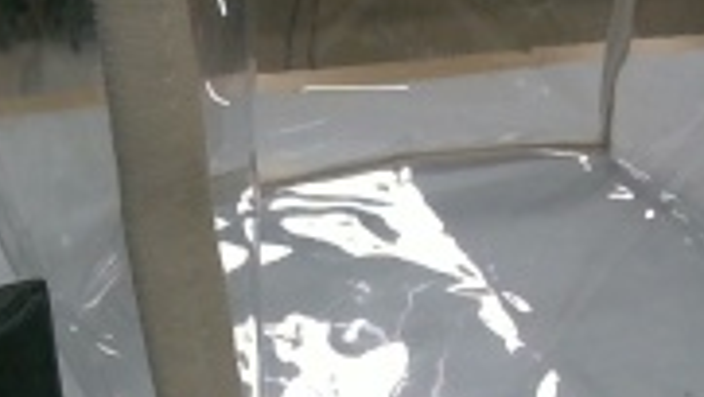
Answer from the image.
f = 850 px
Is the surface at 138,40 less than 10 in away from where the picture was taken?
yes
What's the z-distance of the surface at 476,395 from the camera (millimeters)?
226 mm
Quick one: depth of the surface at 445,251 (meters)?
0.298 m
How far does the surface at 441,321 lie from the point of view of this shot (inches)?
10.2 in
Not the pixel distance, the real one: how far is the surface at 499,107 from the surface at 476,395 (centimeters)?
22.9 cm
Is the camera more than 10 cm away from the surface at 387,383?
yes
